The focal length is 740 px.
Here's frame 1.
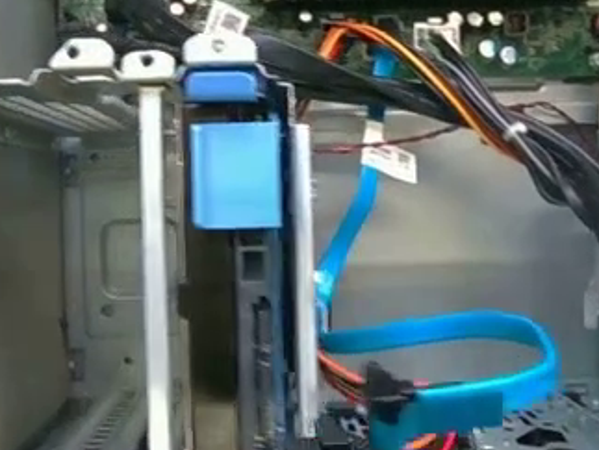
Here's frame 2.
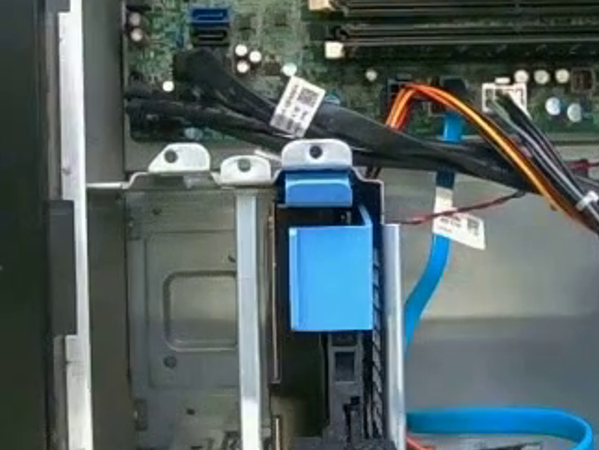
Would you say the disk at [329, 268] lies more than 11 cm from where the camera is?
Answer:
Yes.
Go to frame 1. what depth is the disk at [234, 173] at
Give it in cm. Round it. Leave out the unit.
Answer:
18
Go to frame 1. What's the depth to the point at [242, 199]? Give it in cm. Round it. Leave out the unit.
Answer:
18
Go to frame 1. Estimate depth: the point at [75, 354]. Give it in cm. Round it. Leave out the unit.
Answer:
33
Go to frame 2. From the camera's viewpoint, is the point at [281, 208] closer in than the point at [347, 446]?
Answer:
No.
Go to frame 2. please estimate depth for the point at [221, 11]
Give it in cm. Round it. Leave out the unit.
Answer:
31
